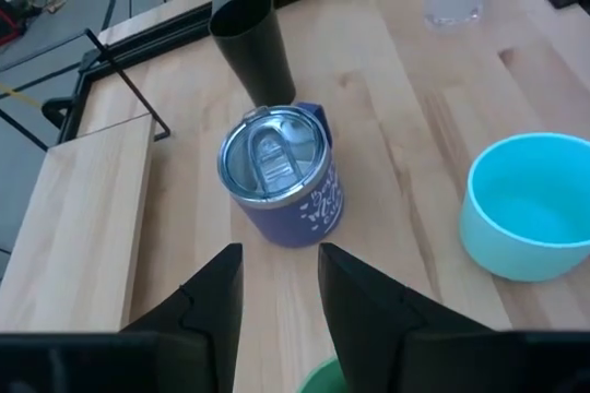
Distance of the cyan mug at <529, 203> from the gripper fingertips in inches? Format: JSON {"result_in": 11.4}
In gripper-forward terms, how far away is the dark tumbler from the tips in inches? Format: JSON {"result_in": 12.9}
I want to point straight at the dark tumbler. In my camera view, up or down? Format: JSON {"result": "up"}
